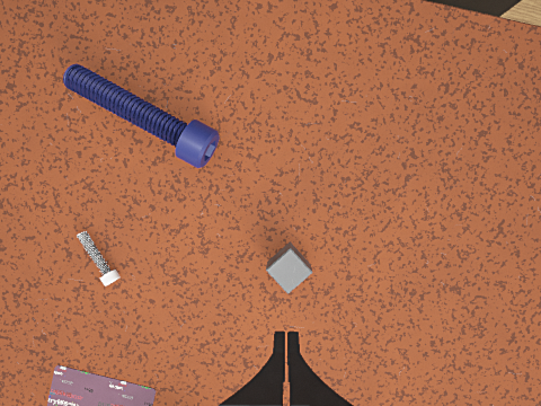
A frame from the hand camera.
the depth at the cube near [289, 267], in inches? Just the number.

9.0

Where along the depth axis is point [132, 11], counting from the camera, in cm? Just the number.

24.3

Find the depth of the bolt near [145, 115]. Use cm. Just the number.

22.5

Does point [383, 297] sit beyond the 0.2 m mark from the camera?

yes

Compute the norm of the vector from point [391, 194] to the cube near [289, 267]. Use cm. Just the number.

9.9

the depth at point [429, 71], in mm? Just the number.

235

